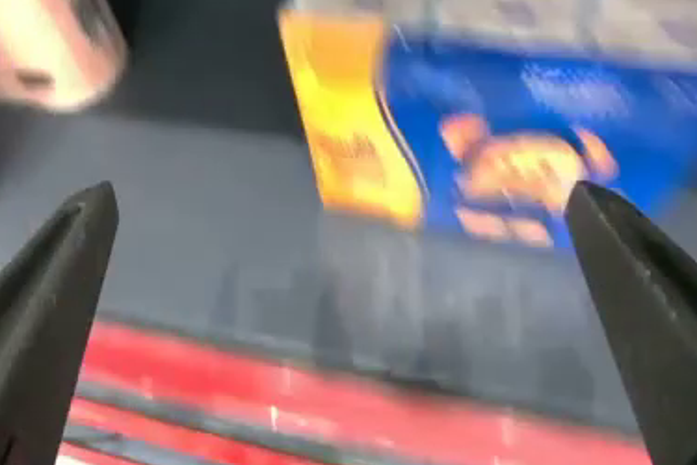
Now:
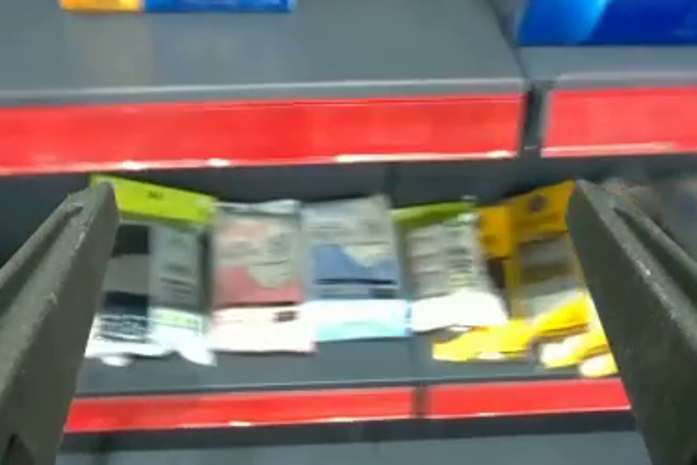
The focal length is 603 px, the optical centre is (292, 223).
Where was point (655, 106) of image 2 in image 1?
out of view
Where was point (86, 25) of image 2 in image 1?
[346, 233]
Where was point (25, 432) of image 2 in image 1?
on the gripper
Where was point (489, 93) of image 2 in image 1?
out of view
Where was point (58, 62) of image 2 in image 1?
[312, 299]
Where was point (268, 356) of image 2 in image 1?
hidden
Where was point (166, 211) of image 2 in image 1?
hidden
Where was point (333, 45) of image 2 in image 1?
hidden
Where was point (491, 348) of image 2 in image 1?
out of view
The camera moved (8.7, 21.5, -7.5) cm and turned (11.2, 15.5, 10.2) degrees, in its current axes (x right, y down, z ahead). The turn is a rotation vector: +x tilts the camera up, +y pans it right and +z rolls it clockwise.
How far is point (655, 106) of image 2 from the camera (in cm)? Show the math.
In image 1: out of view, so can't triangulate
Depth by eye ≈ 39.3 cm
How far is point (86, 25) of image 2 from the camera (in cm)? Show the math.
In image 1: (346, 233)
Lens distortion: small
Corrected for the turn = (346, 233) rotated by (-11.2, -15.5, -10.2) degrees = (193, 359)
Shift in y = 359 − 25 = 334 px
Pixels from centre = 359 − 223 = 136 px
Depth = (focal length × move down − pixels from centre × move ahead) / shift = (603 × 21.5 − 136 × (-7.5)) / 334 = (12964.5 − (-1020)) / 334 = 13984.5 / 334 = 41.9 cm
